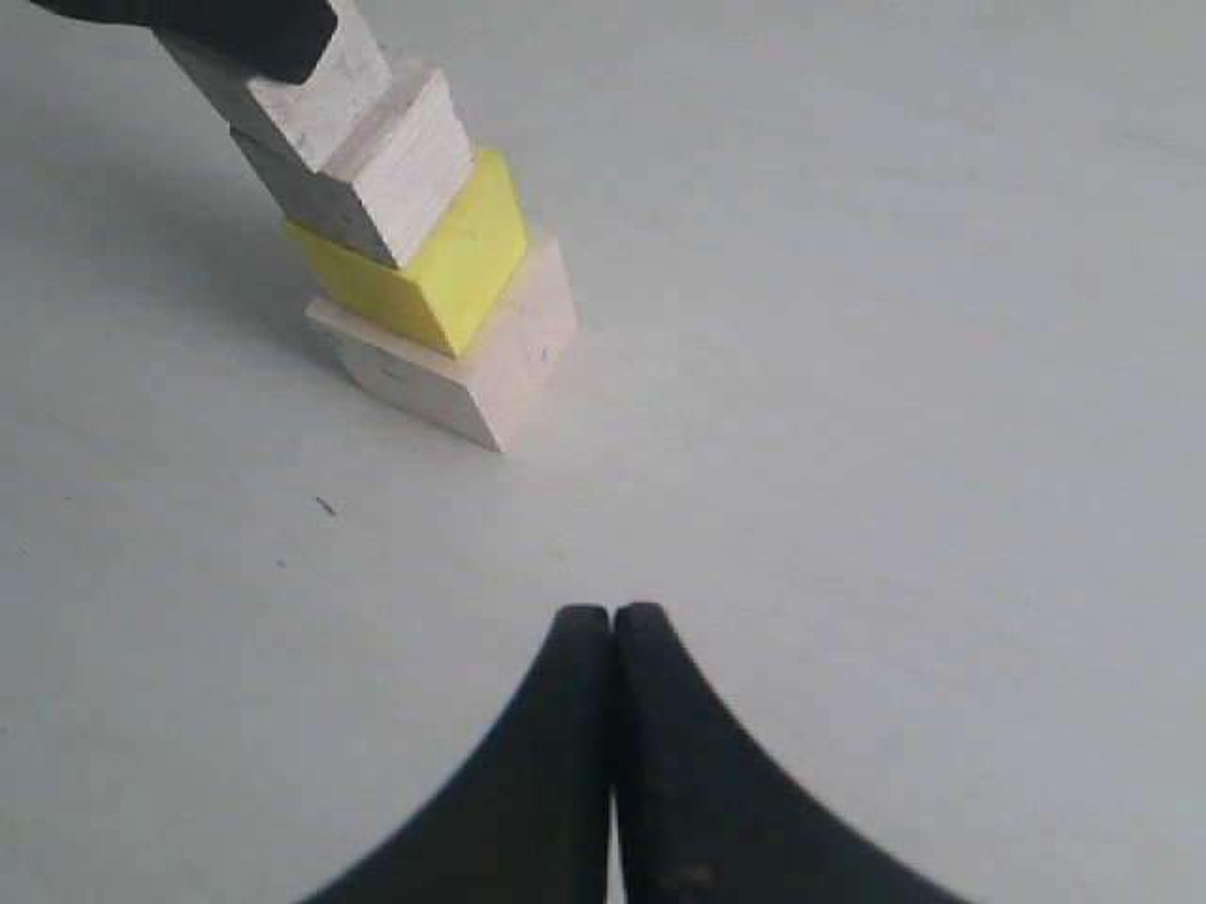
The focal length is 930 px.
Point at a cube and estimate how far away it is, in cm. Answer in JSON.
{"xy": [479, 394], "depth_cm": 38.8}
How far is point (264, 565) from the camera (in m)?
0.43
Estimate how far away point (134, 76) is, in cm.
56.6
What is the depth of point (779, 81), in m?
0.52
